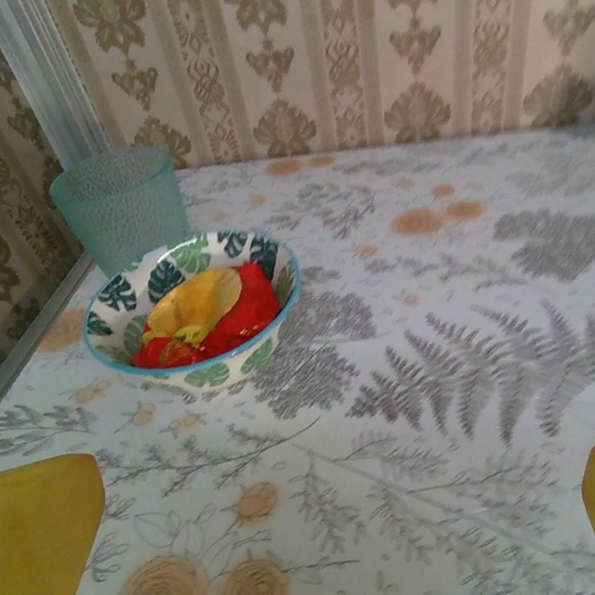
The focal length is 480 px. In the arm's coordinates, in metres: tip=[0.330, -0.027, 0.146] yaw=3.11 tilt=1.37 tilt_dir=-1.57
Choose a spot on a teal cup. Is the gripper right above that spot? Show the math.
Teal cup: pixel (120, 198)
Spot straight below the gripper: below the picture
Offset right in the picture ≈ -0.134 m
Offset up in the picture ≈ 0.208 m
Picture right, in the arm's axes = (cos(yaw), sin(yaw)) = (cos(3.11), sin(3.11)) = (-1.000, 0.032)
Picture up, in the arm's axes = (-sin(yaw), cos(yaw)) = (-0.032, -1.000)
Move = offset right × picture right + offset up × picture up = -0.134 × (-1.000, 0.032) + 0.208 × (-0.032, -1.000) = (0.127, -0.212) m
Target = tip + move = (0.330, -0.027) + (0.127, -0.212) = (0.457, -0.239) m
Distance to move = √(0.127² + (-0.212)²) = 0.247 m
Lined up (within 0.02 m)? 0.247 ≥ 0.02, so no
